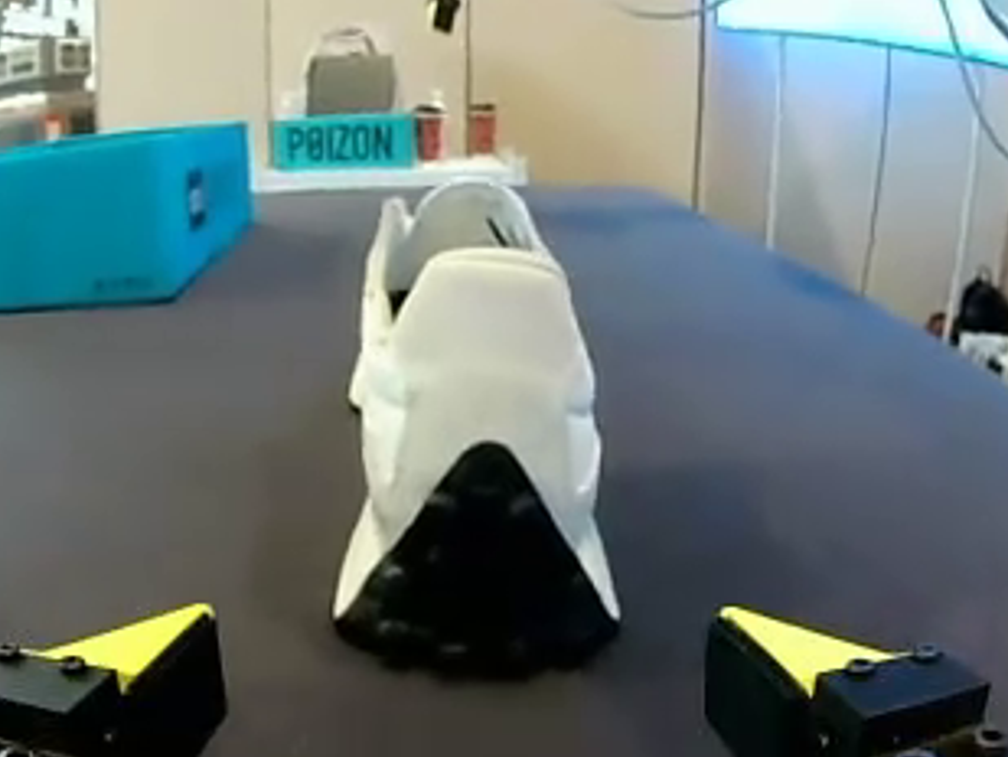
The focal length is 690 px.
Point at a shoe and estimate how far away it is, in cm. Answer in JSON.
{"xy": [471, 572], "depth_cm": 18.0}
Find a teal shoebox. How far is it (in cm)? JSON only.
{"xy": [79, 220], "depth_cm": 51.0}
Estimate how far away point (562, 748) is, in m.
0.169
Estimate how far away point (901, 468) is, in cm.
30.5
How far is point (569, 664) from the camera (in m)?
0.200
